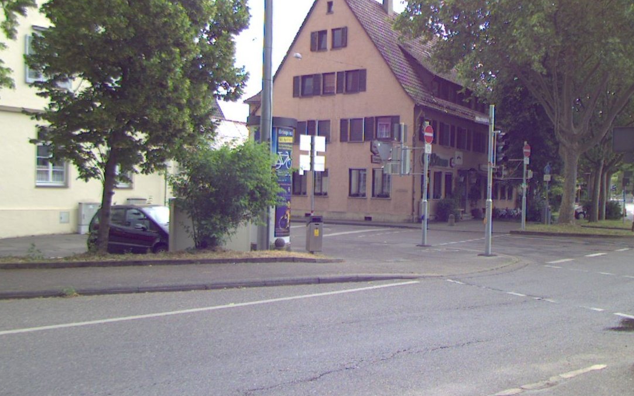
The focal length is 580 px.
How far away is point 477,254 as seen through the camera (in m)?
15.1

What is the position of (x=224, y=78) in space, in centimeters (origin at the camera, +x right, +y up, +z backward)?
(-183, 229, -1168)

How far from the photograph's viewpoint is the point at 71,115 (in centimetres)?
1076

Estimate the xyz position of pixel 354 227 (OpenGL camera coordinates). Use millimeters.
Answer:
(1720, -1264, -25918)

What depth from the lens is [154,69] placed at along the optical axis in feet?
32.0

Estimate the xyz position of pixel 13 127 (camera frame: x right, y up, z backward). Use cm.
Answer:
(-1112, 249, -2189)

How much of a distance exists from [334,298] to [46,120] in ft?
21.6

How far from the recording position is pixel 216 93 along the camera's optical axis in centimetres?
1173

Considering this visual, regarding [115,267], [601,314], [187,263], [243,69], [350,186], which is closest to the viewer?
[601,314]

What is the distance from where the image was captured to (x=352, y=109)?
113 feet

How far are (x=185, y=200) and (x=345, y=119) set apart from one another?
23267 mm

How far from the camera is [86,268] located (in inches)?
385

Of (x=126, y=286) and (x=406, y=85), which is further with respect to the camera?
(x=406, y=85)

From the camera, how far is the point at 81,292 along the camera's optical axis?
8.24m

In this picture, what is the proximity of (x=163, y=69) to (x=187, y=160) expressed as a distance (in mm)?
2838

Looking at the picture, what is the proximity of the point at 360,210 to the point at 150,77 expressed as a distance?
2479cm

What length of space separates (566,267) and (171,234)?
359 inches

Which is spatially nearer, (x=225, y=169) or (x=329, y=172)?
(x=225, y=169)

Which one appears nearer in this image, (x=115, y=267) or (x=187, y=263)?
(x=115, y=267)

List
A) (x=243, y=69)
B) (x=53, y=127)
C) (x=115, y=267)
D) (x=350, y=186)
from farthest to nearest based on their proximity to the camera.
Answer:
(x=350, y=186) → (x=53, y=127) → (x=243, y=69) → (x=115, y=267)

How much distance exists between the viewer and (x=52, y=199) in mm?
23007

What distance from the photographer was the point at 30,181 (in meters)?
22.4

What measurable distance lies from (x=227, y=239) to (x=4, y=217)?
11814 mm
